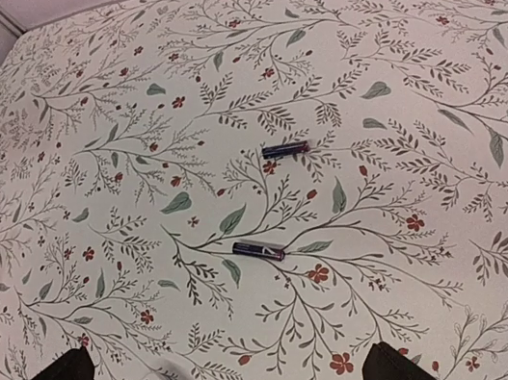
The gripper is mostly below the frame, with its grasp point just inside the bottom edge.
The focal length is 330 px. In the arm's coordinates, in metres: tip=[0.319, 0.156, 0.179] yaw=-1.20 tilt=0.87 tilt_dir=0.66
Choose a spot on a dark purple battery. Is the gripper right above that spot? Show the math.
Dark purple battery: at (239, 249)
Where the gripper would land: (294, 342)
Error right in the picture: about -0.042 m
Error up in the picture: about 0.081 m
Picture right, in the arm's axes = (cos(yaw), sin(yaw)) = (cos(-1.20), sin(-1.20)) = (0.362, -0.932)
Picture up, in the arm's axes = (-sin(yaw), cos(yaw)) = (0.932, 0.362)
Move = error right * picture right + error up * picture up = -0.042 * (0.362, -0.932) + 0.081 * (0.932, 0.362) = (0.060, 0.068) m
Goal = tip + move = (0.319, 0.156) + (0.060, 0.068) = (0.379, 0.224) m
Distance to move = sqrt(0.060^2 + 0.068^2) = 0.091 m
Lined up (within 0.02 m)? 0.091 >= 0.02, so no
